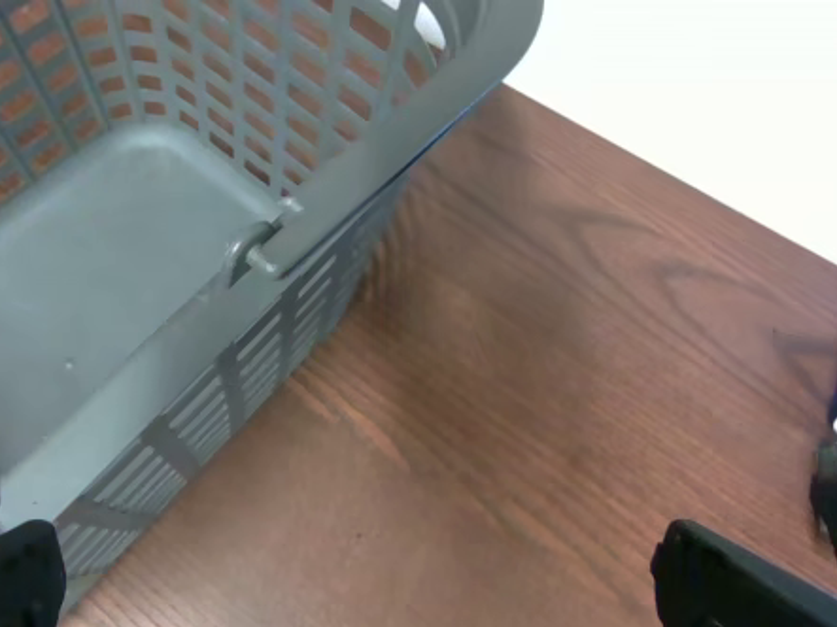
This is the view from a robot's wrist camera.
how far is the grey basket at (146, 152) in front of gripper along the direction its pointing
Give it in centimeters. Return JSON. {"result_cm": 41.4}
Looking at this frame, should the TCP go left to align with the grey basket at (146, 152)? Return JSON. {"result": true}
